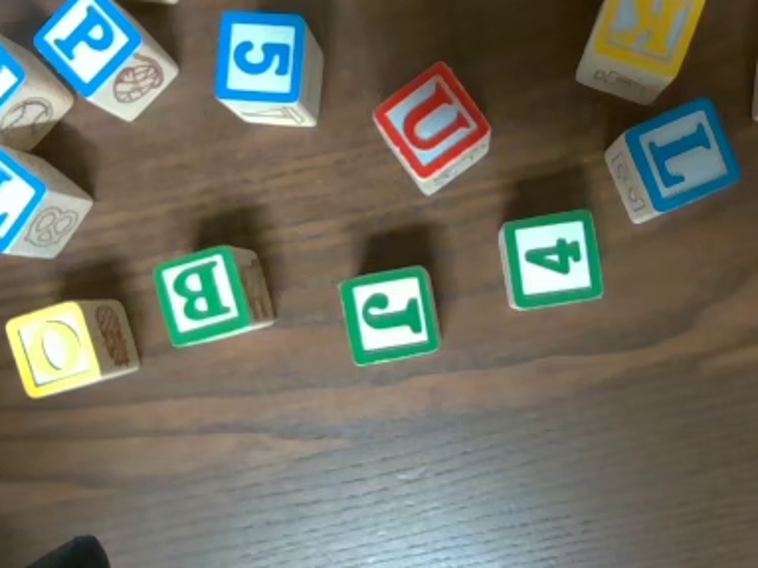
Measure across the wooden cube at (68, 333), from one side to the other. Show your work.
Real size ~ 3.0 cm
Edges: (60, 303), (84, 385)
Size in the image = sqrt((84 - 60)**2 + (385 - 303)**2) = 85 px
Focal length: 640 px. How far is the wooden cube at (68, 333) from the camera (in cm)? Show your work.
Distance from the camera = focal length * real size / size in the image = 640 * 3.0 / 85 = 22.6 cm
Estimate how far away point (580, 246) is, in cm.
21.5
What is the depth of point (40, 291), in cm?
26.0
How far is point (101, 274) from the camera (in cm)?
25.8
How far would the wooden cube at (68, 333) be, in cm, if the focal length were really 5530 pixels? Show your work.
Distance from the camera = focal length * real size / size in the image = 5530 * 3.0 / 85 = 195.2 cm
